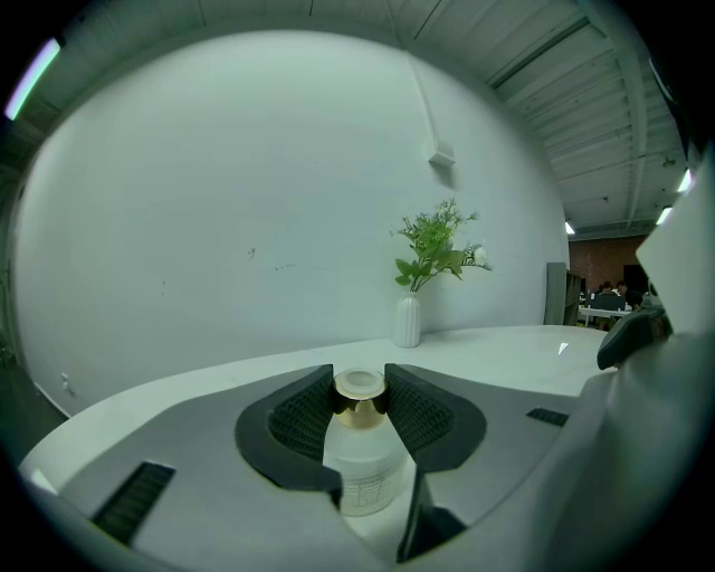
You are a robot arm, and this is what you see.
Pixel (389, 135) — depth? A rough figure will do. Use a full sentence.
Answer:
Pixel (389, 135) sits 43 centimeters from the camera.
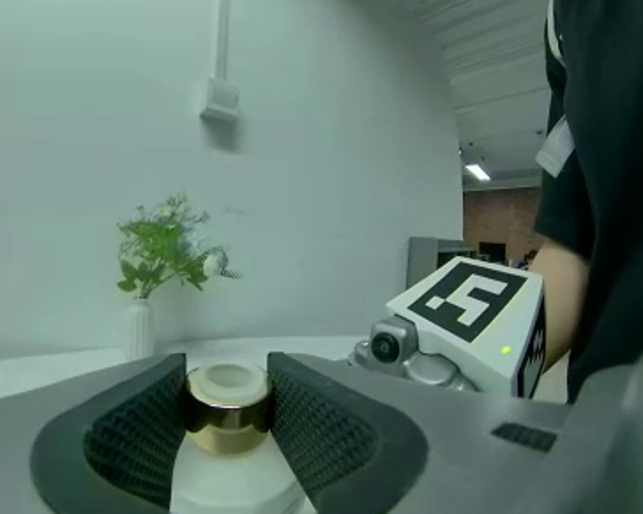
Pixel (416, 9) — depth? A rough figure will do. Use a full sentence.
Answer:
Pixel (416, 9) sits 154 centimeters from the camera.
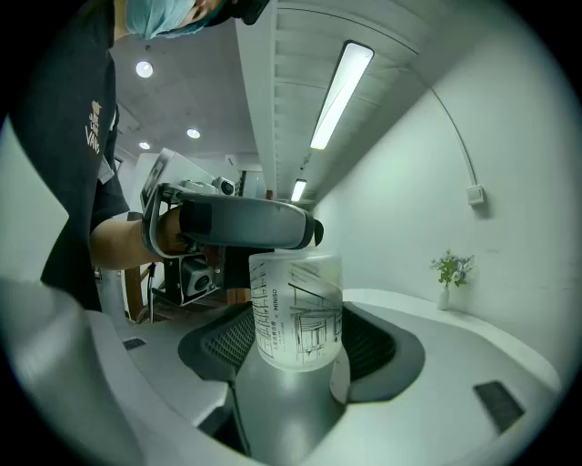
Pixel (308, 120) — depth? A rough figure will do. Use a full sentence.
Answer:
Pixel (308, 120) sits 150 centimeters from the camera.
